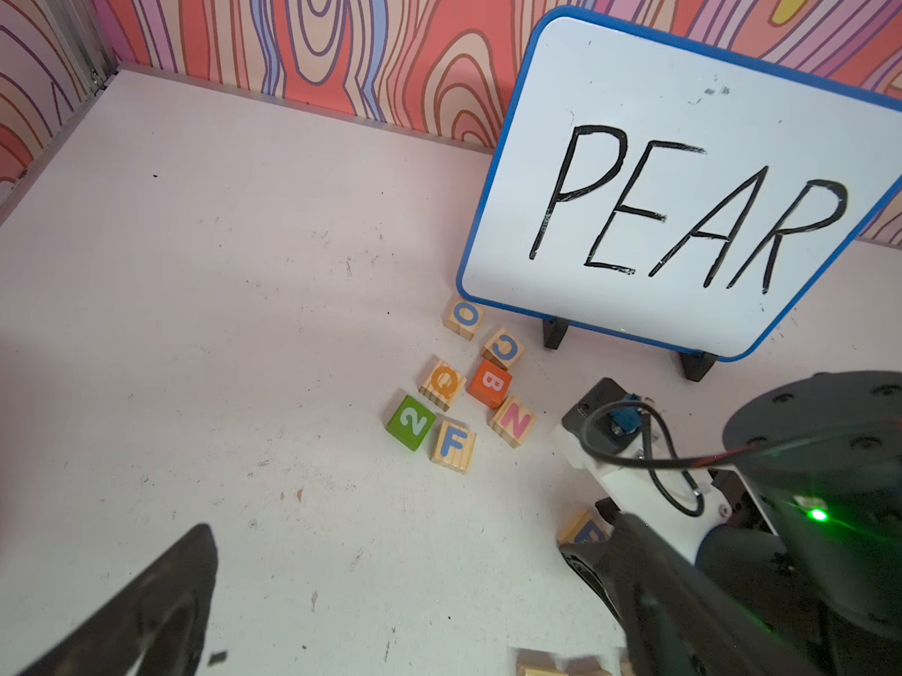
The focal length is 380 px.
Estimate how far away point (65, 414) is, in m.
0.279
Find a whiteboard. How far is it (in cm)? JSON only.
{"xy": [698, 128], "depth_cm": 27.5}
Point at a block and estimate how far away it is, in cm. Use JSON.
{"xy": [409, 426], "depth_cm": 30.2}
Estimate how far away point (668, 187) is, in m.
0.298
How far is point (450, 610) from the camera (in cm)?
26.4
